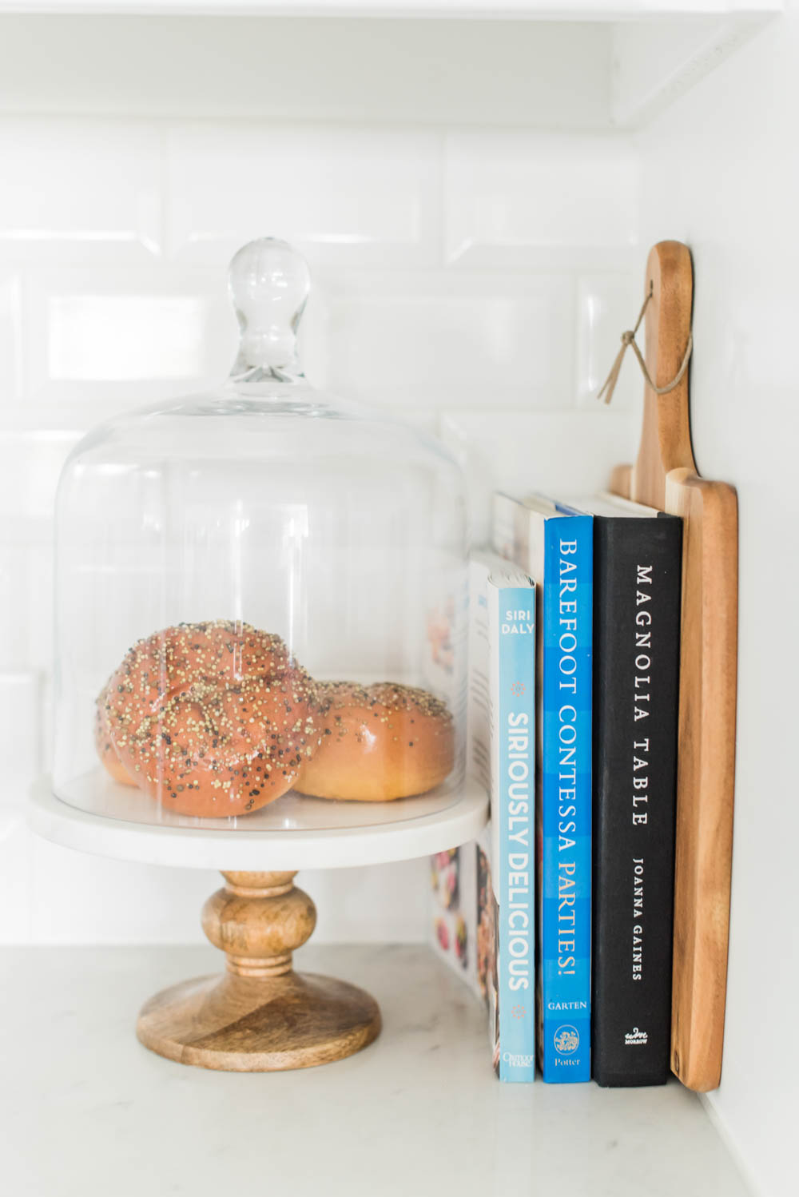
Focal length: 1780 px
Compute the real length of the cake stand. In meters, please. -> Estimated 0.211 meters.
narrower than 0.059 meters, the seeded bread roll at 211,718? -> No.
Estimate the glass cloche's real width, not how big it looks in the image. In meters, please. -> roughly 0.201 meters
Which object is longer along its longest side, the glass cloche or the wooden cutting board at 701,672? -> It's the wooden cutting board.
